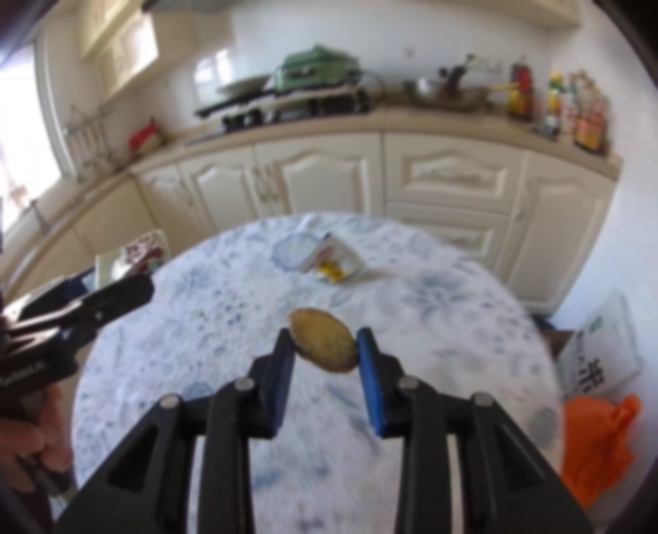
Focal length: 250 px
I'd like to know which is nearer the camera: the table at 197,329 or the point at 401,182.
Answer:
the table at 197,329
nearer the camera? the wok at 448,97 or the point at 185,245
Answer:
the wok at 448,97
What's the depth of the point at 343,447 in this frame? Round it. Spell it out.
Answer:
fifteen centimetres
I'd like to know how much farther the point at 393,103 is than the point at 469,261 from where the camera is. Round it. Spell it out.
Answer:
forty-seven centimetres
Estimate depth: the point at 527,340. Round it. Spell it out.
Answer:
seventeen centimetres
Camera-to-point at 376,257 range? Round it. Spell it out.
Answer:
twenty-nine centimetres
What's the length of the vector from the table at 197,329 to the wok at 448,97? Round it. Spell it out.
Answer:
eighty-three centimetres
